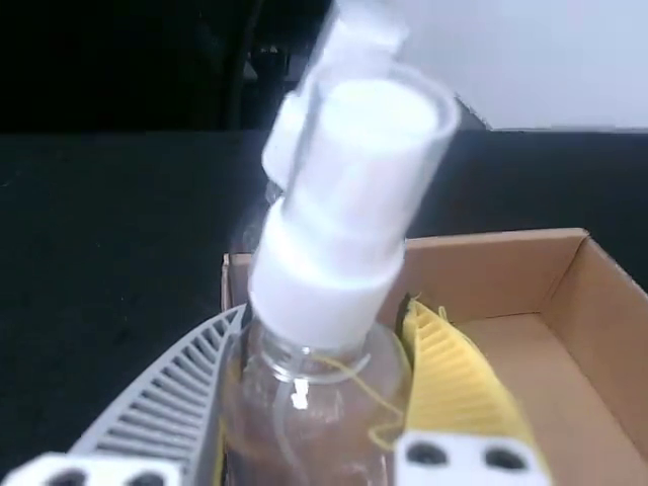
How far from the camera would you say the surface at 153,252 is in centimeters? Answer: 24.8
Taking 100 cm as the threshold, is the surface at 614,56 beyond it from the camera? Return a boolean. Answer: False
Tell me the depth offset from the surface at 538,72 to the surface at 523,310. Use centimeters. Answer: -72.2
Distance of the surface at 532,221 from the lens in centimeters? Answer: 30.7
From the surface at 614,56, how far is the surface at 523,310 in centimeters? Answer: 76.3
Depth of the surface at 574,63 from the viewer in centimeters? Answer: 85.9
